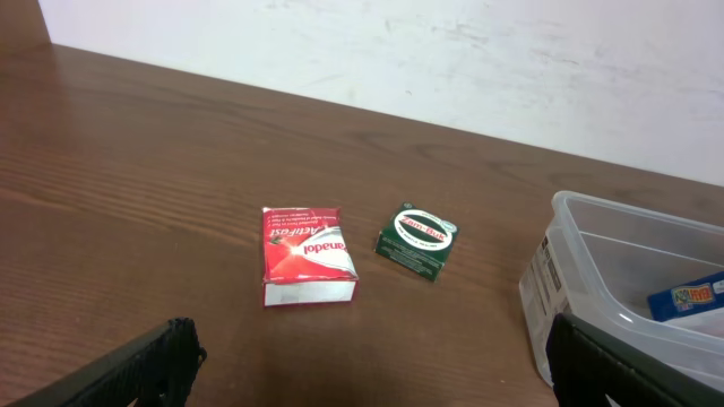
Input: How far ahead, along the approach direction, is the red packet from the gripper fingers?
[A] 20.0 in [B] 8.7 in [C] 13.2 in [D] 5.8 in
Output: [D] 5.8 in
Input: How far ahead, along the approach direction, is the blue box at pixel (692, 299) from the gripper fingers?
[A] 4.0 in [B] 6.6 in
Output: [B] 6.6 in
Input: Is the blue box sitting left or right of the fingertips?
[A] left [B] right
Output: [B] right
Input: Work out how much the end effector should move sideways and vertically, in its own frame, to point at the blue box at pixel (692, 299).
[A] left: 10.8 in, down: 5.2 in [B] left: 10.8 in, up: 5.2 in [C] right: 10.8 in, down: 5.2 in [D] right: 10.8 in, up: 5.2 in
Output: [C] right: 10.8 in, down: 5.2 in
